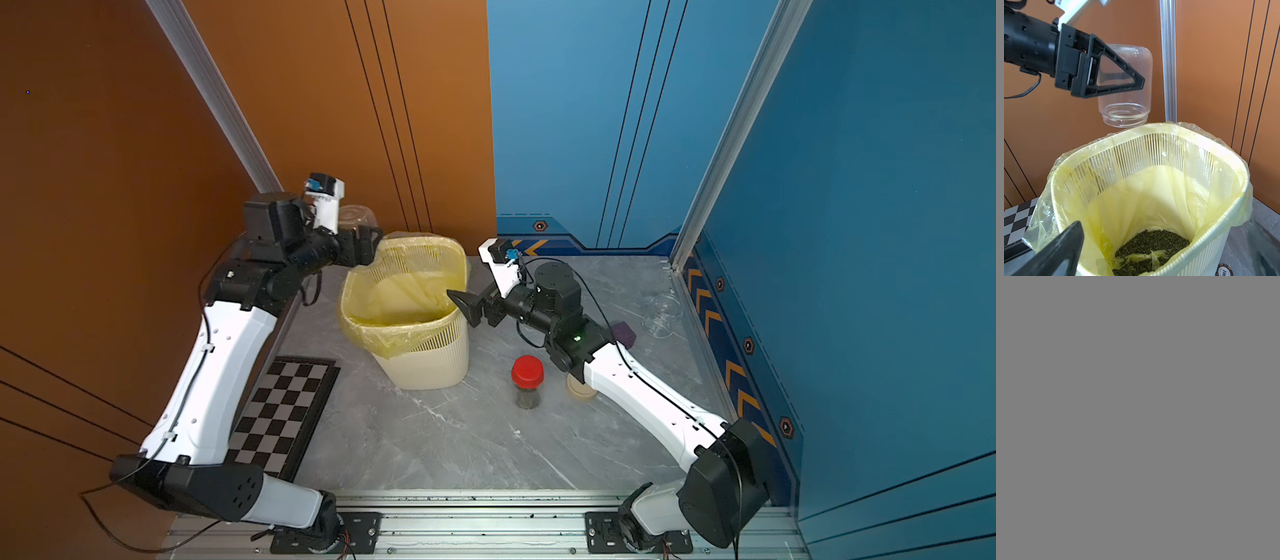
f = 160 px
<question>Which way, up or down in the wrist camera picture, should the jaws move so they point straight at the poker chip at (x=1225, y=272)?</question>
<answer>down</answer>
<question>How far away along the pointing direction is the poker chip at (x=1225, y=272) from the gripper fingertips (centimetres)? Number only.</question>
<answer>14.9</answer>
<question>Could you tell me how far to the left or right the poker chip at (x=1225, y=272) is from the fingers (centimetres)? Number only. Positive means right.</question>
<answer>14.0</answer>
